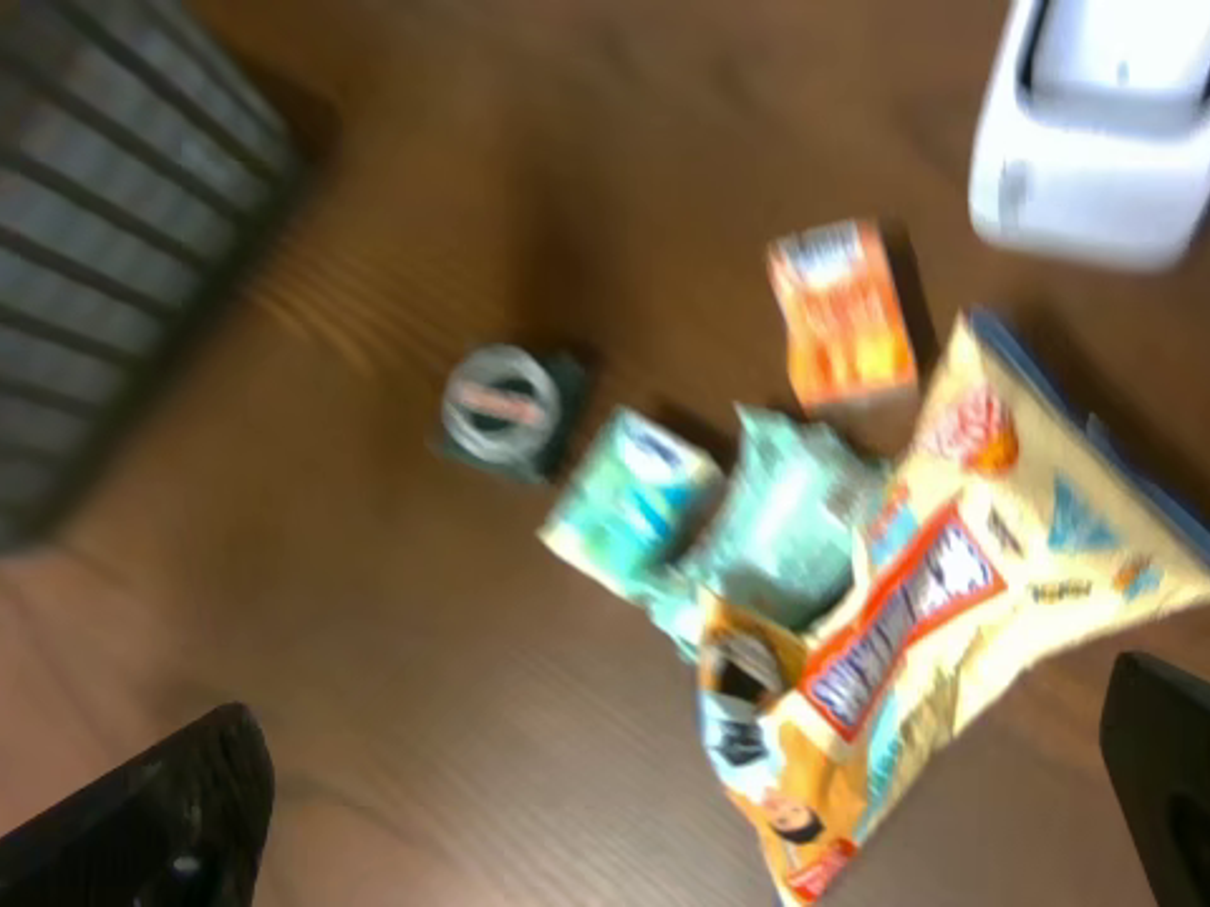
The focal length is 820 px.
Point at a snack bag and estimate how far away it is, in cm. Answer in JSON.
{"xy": [1027, 553], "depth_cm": 27.9}
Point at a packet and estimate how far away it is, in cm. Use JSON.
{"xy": [646, 477], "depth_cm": 36.4}
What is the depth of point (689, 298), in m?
0.417
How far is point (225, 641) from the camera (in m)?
0.453
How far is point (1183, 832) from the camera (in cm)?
8.2
